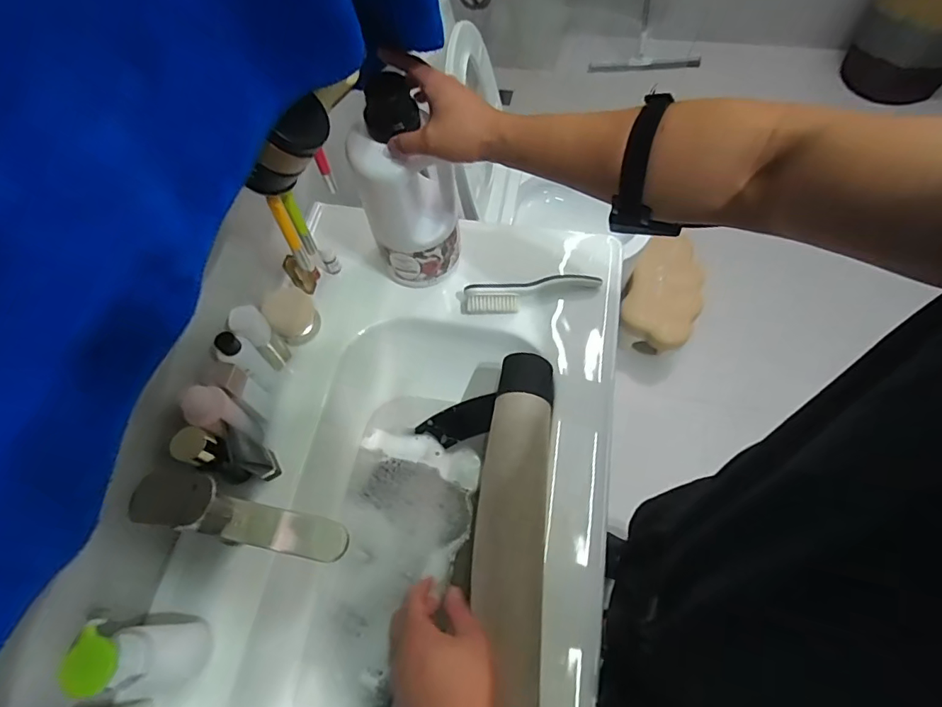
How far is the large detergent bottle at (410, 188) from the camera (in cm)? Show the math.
Edges: (369, 79), (442, 279)
Real span parallel to the image plane ≈ 26.9 cm
Apparent span = sqrt((442 - 369)^2 + (279 - 79)^2) = 213 px
Focal length ≈ 500 px
Depth = focal length * real span / apparent span = 500 * 26.9 / 213 = 63.1 cm
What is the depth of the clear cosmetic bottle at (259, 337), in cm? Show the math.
Edges: (229, 310), (289, 360)
Real span parallel to the image plane ≈ 10.1 cm
Apparent span = sqrt((289 - 229)^2 + (360 - 310)^2) = 78 px
Depth = focal length * real span / apparent span = 500 * 10.1 / 78 = 64.7 cm
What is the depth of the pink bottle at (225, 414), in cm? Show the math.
Edges: (179, 402), (263, 434)
Real span parallel to the image plane ≈ 10.6 cm
Apparent span = sqrt((263 - 179)^2 + (434 - 402)^2) = 90 px
Depth = focal length * real span / apparent span = 500 * 10.6 / 90 = 58.9 cm
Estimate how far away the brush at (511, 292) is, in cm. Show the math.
Edges: (459, 300), (603, 283)
Real span parallel to the image plane ≈ 20.6 cm
Apparent span = sqrt((603 - 459)^2 + (300 - 283)^2) = 145 px
Depth = focal length * real span / apparent span = 500 * 20.6 / 145 = 71.0 cm
